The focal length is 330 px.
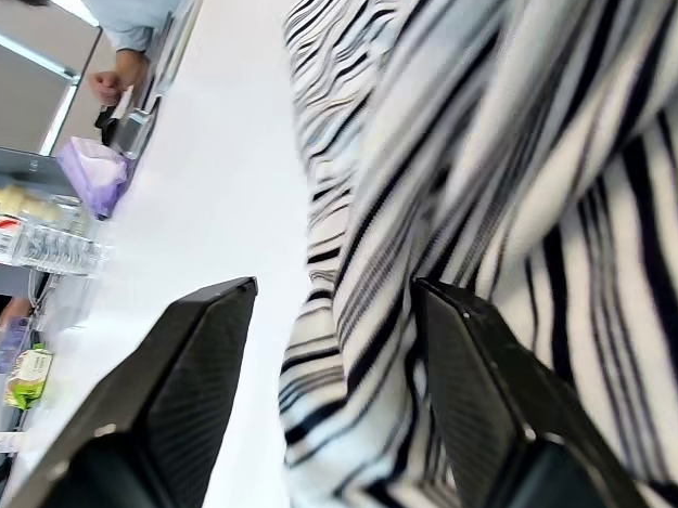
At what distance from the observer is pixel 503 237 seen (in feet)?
0.27

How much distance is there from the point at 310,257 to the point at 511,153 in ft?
0.27

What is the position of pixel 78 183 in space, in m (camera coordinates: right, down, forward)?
(-0.456, -0.123, 0.592)

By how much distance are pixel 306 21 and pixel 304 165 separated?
0.404ft

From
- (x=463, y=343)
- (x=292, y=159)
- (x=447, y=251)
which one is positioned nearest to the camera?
(x=463, y=343)

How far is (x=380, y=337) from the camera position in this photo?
8.8 cm

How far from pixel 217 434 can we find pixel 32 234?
1.889 feet

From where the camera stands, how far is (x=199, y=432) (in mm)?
64

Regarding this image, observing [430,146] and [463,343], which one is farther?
[430,146]

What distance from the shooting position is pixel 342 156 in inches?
5.70

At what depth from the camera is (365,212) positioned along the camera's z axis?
9.7 centimetres

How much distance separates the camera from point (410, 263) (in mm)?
91

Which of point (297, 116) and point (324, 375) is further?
point (297, 116)

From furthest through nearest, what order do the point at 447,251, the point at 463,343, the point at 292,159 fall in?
the point at 292,159, the point at 447,251, the point at 463,343

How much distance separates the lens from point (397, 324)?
3.49 inches

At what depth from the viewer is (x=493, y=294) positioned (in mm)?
82

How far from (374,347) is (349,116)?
107mm

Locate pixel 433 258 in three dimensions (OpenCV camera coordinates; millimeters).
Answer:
(26, 1, 90)

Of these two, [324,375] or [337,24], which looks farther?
[337,24]

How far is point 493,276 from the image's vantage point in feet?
0.27

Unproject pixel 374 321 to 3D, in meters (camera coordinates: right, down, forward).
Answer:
(0.010, 0.019, 0.089)

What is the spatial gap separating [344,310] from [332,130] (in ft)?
0.32

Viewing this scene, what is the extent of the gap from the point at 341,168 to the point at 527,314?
9.3cm
